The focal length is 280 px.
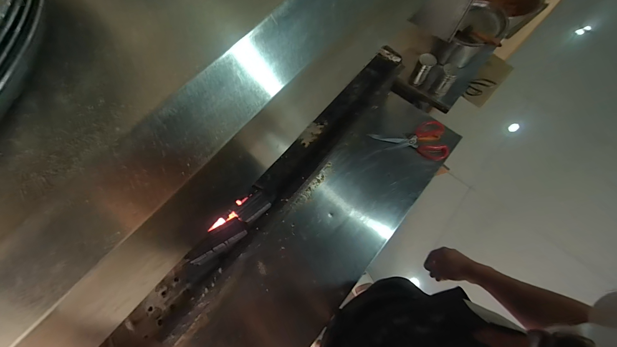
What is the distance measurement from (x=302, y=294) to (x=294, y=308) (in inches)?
1.52

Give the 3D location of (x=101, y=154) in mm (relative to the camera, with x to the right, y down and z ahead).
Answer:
(-95, -9, 129)

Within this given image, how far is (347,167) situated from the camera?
2.703 feet

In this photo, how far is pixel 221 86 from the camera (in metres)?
0.151

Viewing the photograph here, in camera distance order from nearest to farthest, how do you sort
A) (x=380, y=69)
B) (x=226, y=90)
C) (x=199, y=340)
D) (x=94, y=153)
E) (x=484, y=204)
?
(x=94, y=153) < (x=226, y=90) < (x=199, y=340) < (x=380, y=69) < (x=484, y=204)

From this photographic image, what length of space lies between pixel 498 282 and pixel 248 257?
545 mm

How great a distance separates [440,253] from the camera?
2.283 feet

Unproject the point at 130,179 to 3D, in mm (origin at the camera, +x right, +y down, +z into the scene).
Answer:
(-85, 3, 135)

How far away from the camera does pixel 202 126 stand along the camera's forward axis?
0.487ft

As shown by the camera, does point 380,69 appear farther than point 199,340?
Yes

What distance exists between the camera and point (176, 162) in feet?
0.476

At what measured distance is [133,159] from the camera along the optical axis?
13.4cm

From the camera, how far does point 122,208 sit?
0.443 ft

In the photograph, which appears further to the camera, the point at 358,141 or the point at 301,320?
the point at 358,141

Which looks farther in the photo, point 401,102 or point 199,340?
point 401,102

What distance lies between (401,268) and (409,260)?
0.059 m

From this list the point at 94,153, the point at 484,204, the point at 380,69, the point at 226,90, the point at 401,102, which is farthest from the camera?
the point at 484,204

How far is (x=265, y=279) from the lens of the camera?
0.700 meters

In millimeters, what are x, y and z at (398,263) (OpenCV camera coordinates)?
(461, 461, 1430)

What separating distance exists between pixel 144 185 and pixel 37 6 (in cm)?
8.8

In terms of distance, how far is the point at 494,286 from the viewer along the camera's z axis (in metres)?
0.560

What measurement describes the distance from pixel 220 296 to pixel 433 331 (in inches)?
19.30

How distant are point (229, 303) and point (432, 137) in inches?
27.90
